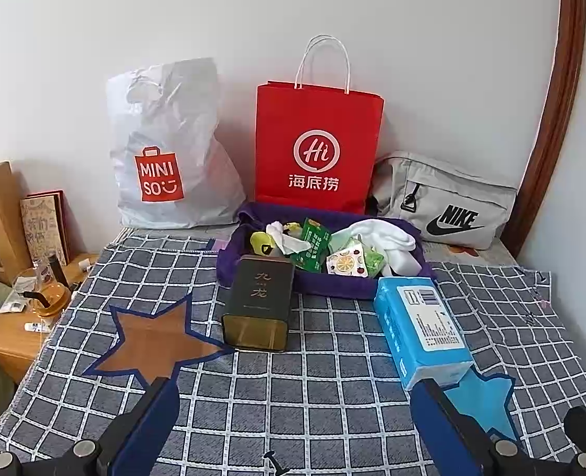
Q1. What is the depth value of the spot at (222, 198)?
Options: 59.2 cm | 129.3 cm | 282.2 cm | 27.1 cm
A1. 59.2 cm

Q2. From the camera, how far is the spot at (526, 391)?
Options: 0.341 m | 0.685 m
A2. 0.341 m

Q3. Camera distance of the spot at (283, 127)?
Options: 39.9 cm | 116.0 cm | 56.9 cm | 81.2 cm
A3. 56.9 cm

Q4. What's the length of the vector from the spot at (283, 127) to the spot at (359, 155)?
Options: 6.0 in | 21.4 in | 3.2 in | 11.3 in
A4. 6.0 in

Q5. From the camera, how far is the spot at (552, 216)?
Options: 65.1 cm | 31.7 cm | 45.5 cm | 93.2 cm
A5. 65.1 cm

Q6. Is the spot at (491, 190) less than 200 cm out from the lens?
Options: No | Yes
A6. Yes

